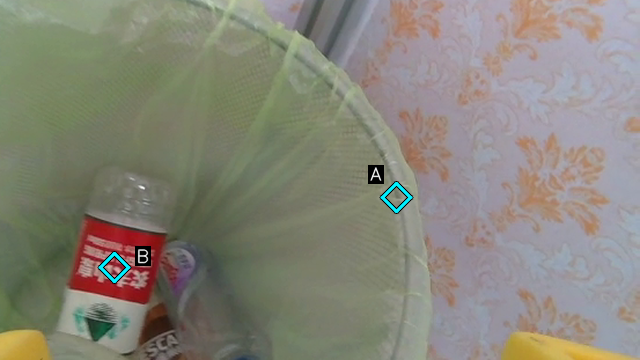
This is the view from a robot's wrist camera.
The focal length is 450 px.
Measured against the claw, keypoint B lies left.
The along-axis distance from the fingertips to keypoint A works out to 11.3 cm.
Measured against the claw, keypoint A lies right.
